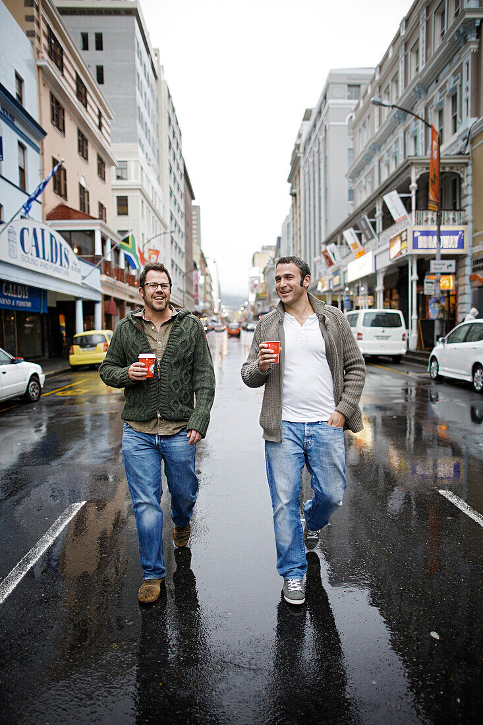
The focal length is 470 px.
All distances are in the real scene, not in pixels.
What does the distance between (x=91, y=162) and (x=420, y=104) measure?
2081 centimetres

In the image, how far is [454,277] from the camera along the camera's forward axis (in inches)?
917

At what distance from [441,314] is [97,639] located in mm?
19868

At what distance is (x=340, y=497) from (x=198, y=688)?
1.39 meters

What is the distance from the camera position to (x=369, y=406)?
32.3 feet

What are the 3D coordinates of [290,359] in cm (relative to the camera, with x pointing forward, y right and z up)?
(307, 32, 2)

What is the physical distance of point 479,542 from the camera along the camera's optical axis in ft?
12.2

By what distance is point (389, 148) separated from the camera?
3145cm

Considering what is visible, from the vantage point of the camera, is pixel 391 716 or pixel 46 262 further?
pixel 46 262

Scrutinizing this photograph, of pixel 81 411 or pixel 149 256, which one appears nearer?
pixel 81 411

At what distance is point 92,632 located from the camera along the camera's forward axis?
2.67 meters

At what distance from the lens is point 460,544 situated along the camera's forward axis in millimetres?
3688

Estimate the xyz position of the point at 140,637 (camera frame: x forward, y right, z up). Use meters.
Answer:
(2.61, -0.56, -1.52)

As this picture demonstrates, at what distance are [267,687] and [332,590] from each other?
3.15 ft

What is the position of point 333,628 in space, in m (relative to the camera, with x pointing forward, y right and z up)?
(2.67, 0.52, -1.50)

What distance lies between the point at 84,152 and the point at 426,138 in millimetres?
20729

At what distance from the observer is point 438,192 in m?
19.7

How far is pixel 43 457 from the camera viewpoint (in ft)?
21.4

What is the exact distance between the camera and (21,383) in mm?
10797

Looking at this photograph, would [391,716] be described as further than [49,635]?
No

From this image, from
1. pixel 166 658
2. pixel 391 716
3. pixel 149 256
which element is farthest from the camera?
pixel 149 256

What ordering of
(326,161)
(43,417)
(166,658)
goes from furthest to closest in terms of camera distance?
1. (326,161)
2. (43,417)
3. (166,658)

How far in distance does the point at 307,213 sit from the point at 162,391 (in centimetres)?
6859
